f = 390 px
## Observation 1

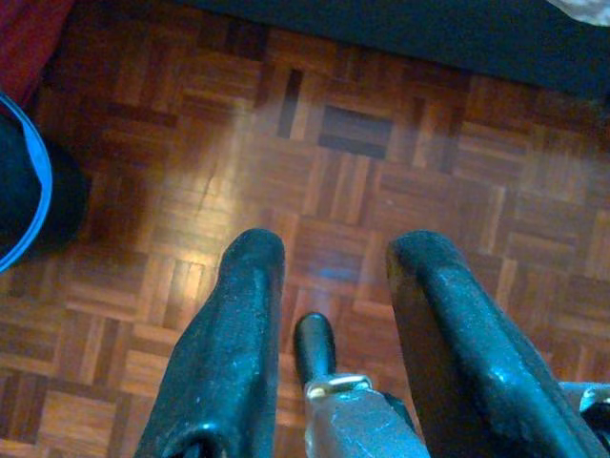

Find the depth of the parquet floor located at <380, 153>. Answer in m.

0.71

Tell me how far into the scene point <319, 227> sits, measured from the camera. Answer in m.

0.69

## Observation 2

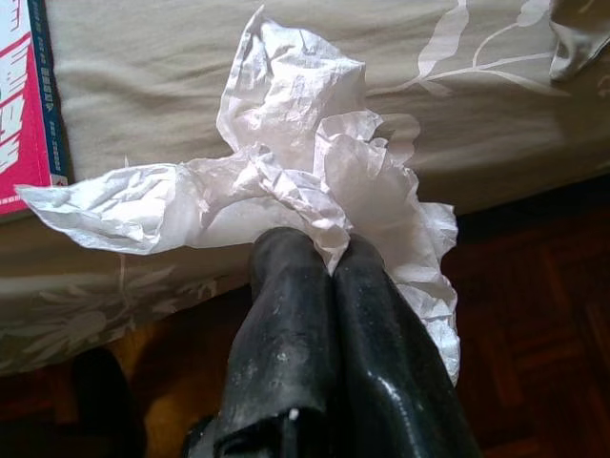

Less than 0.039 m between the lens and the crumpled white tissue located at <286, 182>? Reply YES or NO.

NO.

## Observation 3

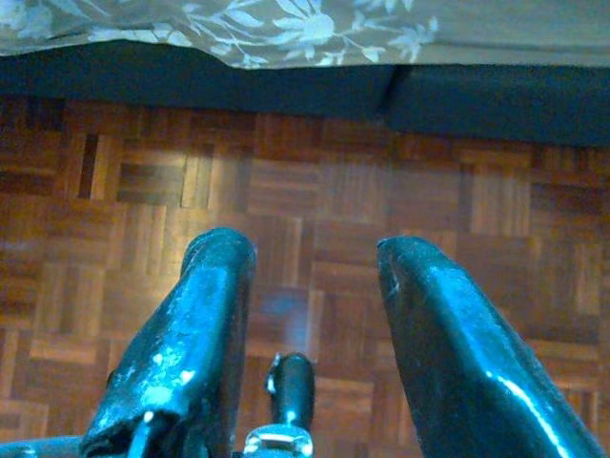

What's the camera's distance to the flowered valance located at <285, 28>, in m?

0.43

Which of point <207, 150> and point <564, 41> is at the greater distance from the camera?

point <207, 150>

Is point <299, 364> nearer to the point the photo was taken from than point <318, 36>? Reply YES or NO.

NO.

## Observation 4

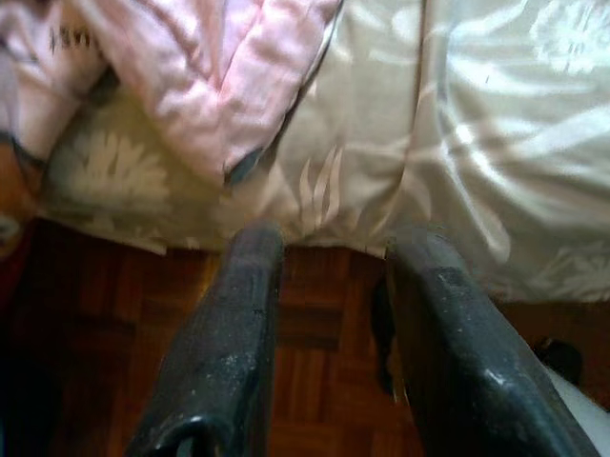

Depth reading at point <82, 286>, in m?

0.87

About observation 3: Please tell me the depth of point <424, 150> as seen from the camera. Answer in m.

0.73

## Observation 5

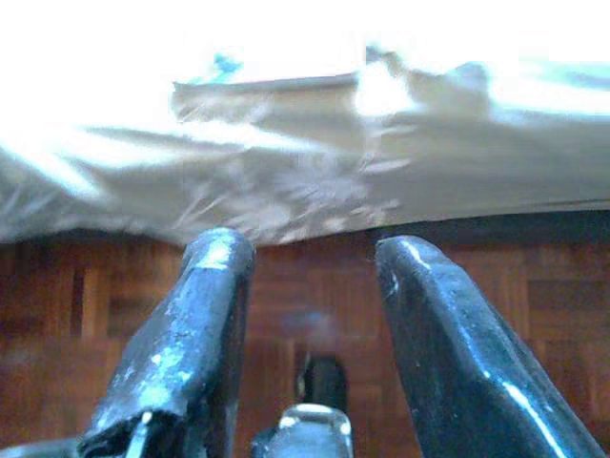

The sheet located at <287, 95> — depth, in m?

0.31

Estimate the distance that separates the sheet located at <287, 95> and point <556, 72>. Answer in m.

0.22

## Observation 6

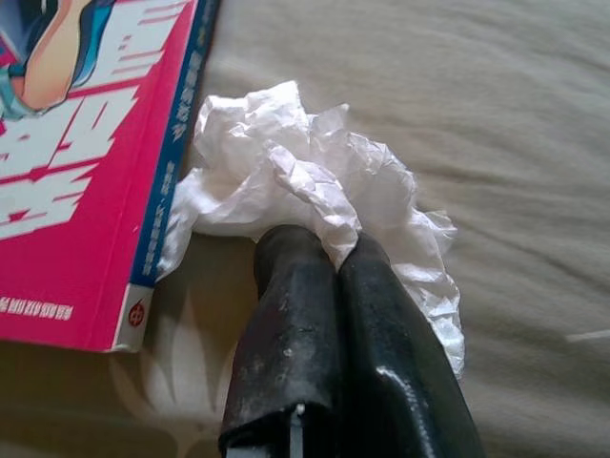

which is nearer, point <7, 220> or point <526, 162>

point <7, 220>

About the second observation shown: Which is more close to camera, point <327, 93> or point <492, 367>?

point <327, 93>

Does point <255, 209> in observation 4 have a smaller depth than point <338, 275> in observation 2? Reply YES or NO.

NO.

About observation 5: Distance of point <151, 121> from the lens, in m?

0.32

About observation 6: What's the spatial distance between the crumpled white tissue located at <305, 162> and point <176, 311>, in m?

0.05

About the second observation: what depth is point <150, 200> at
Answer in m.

0.10

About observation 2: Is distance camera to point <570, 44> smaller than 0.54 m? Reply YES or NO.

YES.

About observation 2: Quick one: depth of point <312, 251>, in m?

0.07

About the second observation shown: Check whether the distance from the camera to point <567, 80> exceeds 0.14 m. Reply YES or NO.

YES.

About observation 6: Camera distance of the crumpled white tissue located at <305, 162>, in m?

0.11

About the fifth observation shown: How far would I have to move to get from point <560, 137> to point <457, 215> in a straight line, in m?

0.14

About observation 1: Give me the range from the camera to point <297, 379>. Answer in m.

0.68

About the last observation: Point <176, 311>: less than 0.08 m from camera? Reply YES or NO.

NO.

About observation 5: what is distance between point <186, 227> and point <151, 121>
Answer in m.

0.14

